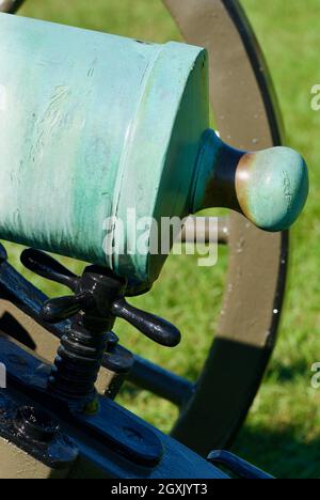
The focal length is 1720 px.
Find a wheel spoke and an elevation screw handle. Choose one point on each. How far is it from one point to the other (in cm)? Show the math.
Wheel spoke: at (161, 381), depth ~ 271.3 cm
Elevation screw handle: at (147, 324), depth ~ 183.3 cm
Gap in the image plane ~ 13.0 cm
Depth gap = 271.3 - 183.3 = 88.0 cm
Total distance = sqrt(gap in the image plane**2 + depth gap**2) = sqrt(13.0**2 + 88.0**2) = 89.0 cm
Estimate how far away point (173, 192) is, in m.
1.721
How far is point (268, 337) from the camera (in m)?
2.599
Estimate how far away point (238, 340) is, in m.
2.621
